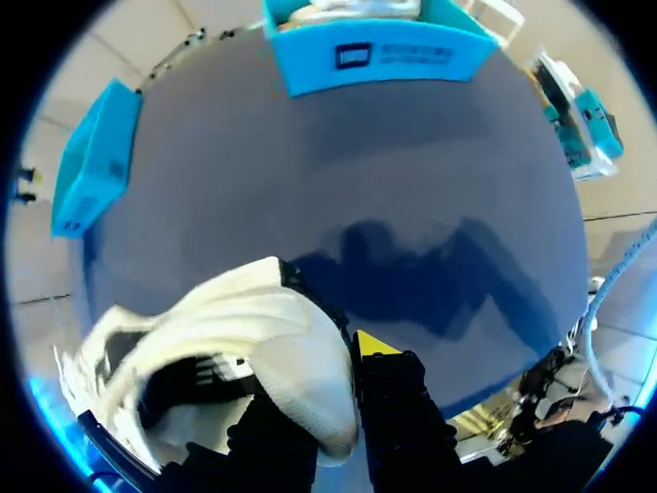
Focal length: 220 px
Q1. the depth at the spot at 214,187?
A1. 28.3cm

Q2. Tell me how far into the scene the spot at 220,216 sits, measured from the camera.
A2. 28.3cm

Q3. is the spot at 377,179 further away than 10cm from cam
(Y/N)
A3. Y

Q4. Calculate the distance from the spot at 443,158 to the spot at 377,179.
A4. 12.0cm

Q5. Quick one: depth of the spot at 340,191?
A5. 28.8cm

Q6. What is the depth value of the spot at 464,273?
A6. 29.2cm

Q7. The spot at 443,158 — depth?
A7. 29.1cm

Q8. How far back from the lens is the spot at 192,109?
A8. 27.9cm

